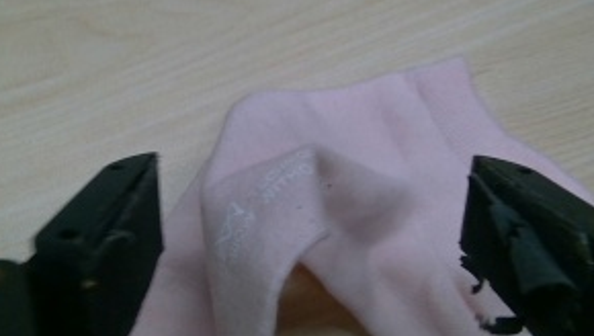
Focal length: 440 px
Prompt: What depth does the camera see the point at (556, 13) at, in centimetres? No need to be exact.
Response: 17 cm

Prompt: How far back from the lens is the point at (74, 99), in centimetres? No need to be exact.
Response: 14 cm

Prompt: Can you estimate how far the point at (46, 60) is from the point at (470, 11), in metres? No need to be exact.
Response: 0.15 m

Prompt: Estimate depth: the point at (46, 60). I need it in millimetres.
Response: 149 mm

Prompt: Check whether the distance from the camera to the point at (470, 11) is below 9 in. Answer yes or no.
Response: yes

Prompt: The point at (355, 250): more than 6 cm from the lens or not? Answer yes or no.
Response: yes

